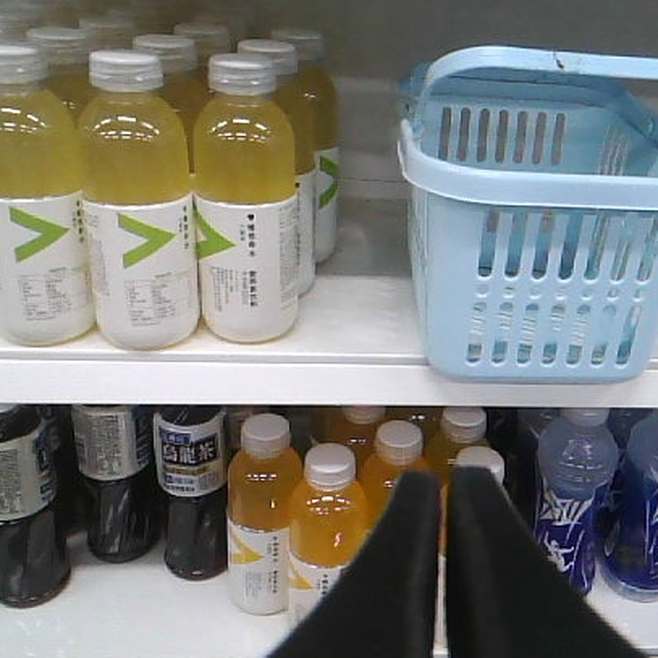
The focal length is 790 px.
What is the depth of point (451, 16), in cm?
78.6
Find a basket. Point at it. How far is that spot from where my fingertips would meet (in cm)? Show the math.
Where the fingertips would meet: pixel (441, 524), depth: about 12.0 cm
Basket: pixel (560, 194), depth: about 44.0 cm
Ahead = object depth - fingertip depth = 44.0 - 12.0 = 32.0 cm
Right of the fingertips: about 6.6 cm
Down from the fingertips: about -10.3 cm
Total distance = sqrt(ahead^2 + right^2 + down^2) = sqrt(32.0^2 + 6.6^2 + (-10.3)^2) = 34.3 cm
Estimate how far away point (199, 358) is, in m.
0.53
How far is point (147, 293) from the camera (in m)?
0.51
